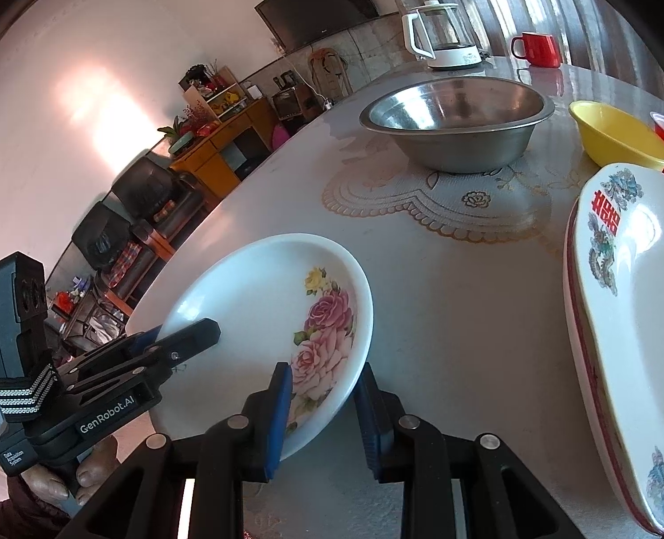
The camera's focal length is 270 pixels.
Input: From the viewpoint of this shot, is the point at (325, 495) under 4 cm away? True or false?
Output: False.
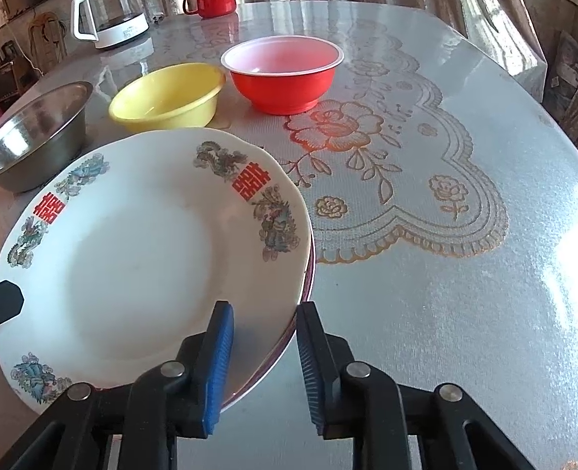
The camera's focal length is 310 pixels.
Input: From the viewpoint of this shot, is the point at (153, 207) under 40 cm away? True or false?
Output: True.
